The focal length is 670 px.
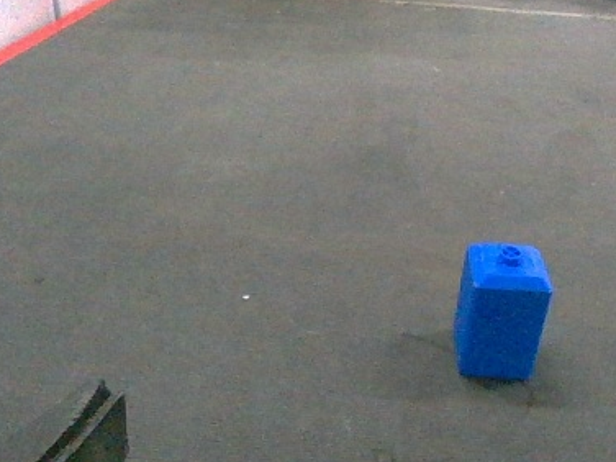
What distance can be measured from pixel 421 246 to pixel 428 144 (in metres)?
0.218

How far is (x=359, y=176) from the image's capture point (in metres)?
0.645

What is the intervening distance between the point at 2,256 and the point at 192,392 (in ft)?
0.725

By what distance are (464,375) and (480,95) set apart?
22.25 inches

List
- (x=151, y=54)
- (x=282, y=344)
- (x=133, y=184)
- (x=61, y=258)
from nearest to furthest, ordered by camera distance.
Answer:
(x=282, y=344) → (x=61, y=258) → (x=133, y=184) → (x=151, y=54)

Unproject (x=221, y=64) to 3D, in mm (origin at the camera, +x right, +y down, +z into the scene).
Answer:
(-123, -239, 960)

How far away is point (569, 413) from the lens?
0.371 meters

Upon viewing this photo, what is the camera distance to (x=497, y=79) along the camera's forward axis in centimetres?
94.3

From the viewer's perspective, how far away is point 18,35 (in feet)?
3.492

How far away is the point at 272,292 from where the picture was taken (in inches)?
18.59

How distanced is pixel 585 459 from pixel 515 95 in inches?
24.83

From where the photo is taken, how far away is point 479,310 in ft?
1.213

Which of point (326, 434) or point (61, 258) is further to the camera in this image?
point (61, 258)

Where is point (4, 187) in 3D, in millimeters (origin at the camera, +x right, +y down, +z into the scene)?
(-274, -39, 612)

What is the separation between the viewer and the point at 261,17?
4.025 feet

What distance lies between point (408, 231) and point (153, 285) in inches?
8.30

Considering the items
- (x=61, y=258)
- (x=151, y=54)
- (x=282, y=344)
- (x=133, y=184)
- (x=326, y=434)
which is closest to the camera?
(x=326, y=434)

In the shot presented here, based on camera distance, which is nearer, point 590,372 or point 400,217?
point 590,372

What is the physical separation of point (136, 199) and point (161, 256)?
0.334ft

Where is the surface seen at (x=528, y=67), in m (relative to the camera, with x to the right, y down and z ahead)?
(0.338, -0.251, 0.998)

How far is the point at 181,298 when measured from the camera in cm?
46.4

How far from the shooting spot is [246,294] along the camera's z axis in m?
0.470
